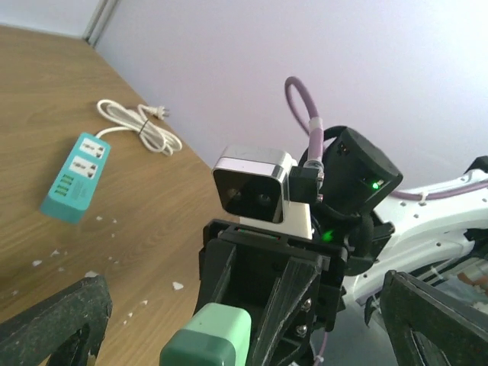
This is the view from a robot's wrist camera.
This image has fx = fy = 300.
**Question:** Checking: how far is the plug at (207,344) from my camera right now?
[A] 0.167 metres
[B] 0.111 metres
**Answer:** B

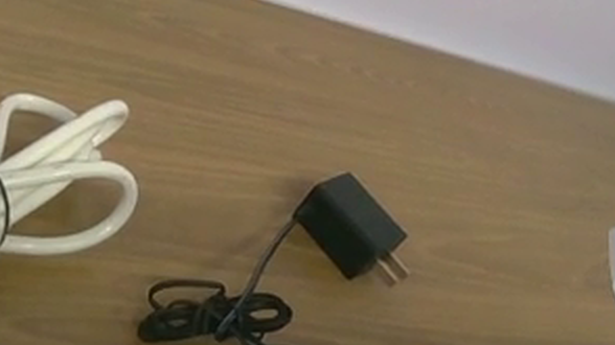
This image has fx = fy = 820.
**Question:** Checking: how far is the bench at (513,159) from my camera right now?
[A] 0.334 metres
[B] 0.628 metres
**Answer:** B

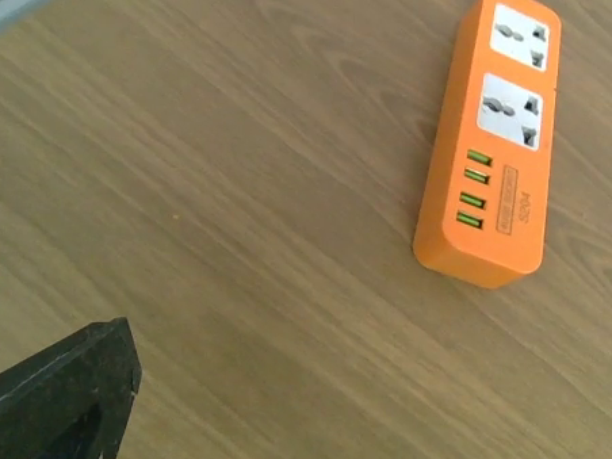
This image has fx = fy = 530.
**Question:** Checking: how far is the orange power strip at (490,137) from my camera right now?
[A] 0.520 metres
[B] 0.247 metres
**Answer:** B

